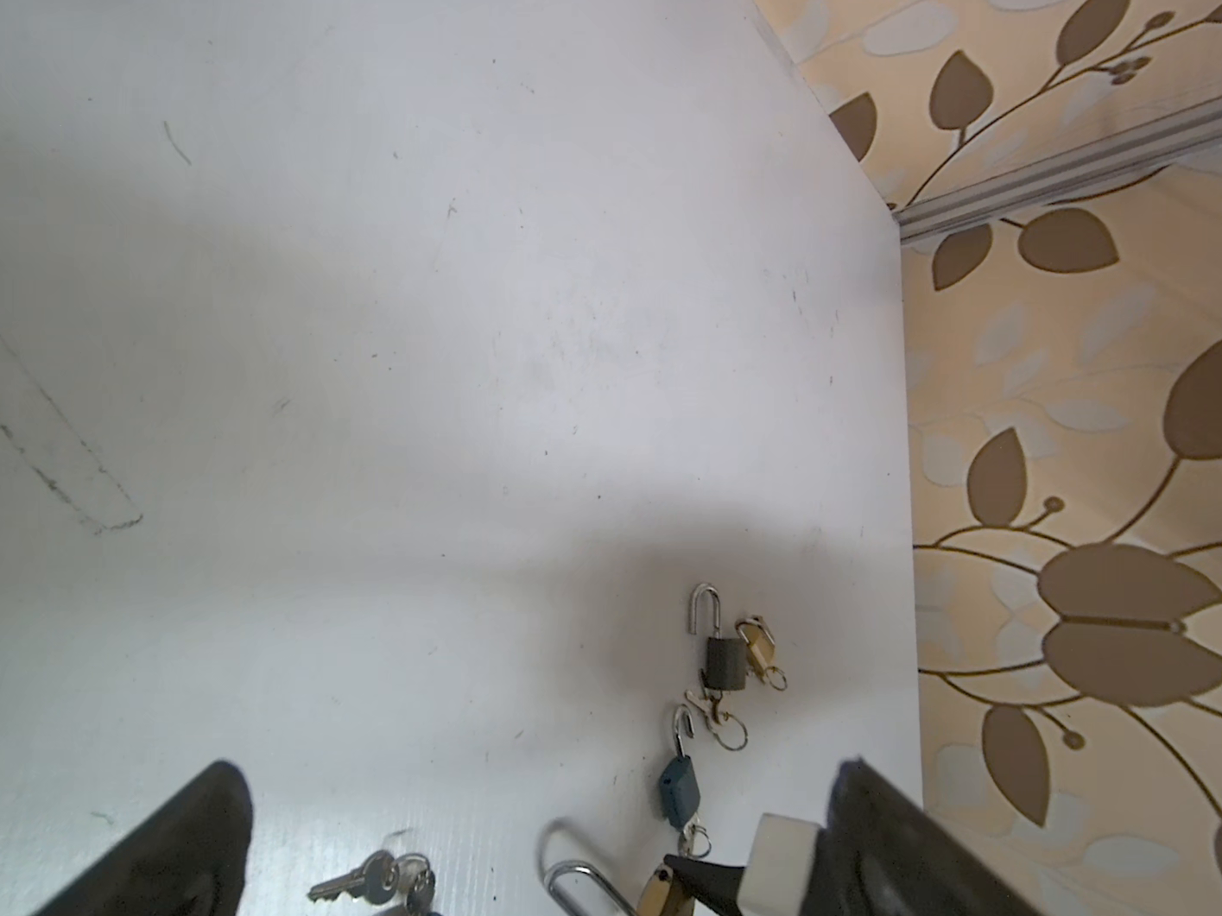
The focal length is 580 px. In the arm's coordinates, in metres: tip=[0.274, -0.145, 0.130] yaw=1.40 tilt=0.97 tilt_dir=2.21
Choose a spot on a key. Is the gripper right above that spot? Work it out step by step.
Key: pixel (368, 881)
Where the gripper would land: (259, 695)
Gap right in the picture ≈ 0.039 m
Gap up in the picture ≈ -0.060 m
Picture right, in the arm's axes = (cos(yaw), sin(yaw)) = (cos(1.40), sin(1.40)) = (0.170, 0.985)
Picture up, in the arm's axes = (-sin(yaw), cos(yaw)) = (-0.985, 0.170)
Move = gap right × picture right + gap up × picture up = 0.039 × (0.170, 0.985) + (-0.060) × (-0.985, 0.170) = (0.066, 0.028) m
New position = tip + move = (0.274, -0.145) + (0.066, 0.028) = (0.340, -0.117) m
Distance to move = √(0.066² + 0.028²) = 0.072 m
Lined up (within 0.02 m)? 0.072 ≥ 0.02, so no
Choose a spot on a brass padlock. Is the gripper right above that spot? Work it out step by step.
Brass padlock: pixel (754, 629)
Where the gripper would land: (259, 695)
Gap right in the picture ≈ 0.305 m
Gap up in the picture ≈ -0.001 m
Picture right, in the arm's axes = (cos(yaw), sin(yaw)) = (cos(1.40), sin(1.40)) = (0.170, 0.985)
Picture up, in the arm's axes = (-sin(yaw), cos(yaw)) = (-0.985, 0.170)
Move = gap right × picture right + gap up × picture up = 0.305 × (0.170, 0.985) + (-0.001) × (-0.985, 0.170) = (0.053, 0.300) m
New position = tip + move = (0.274, -0.145) + (0.053, 0.300) = (0.327, 0.155) m
Distance to move = √(0.053² + 0.300²) = 0.305 m
Lined up (within 0.02 m)? 0.305 ≥ 0.02, so no
